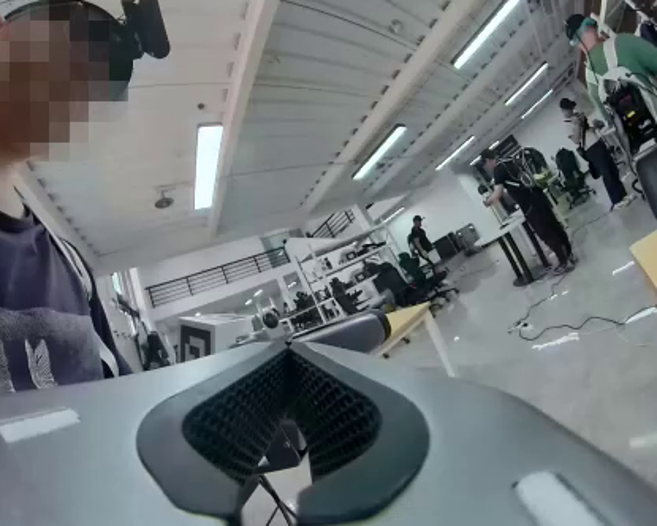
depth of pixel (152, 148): 164 cm.
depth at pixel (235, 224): 394 cm.
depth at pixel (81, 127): 104 cm.
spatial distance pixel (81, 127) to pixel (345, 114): 272 cm.
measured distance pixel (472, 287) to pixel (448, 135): 312 cm.
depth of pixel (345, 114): 259 cm.
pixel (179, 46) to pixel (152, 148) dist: 99 cm.
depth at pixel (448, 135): 451 cm.
